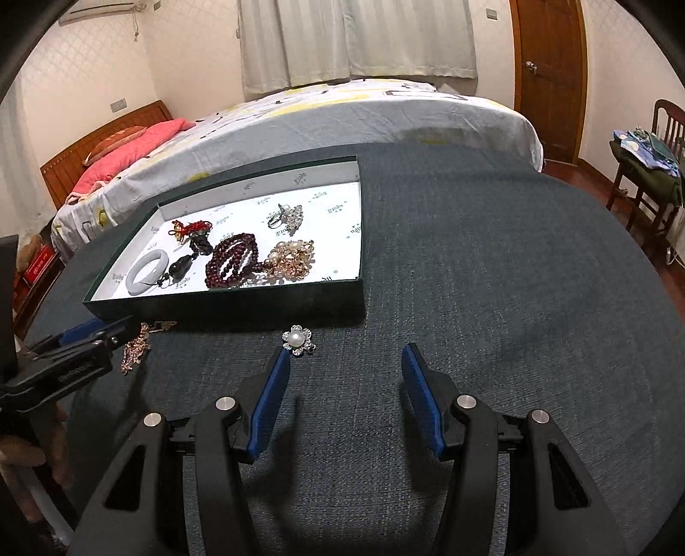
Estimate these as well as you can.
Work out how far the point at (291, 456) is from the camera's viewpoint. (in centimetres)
11.7 cm.
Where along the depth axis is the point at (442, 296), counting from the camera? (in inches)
6.9 in.
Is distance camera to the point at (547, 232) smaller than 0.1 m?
No.
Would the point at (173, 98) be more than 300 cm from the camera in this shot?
No.
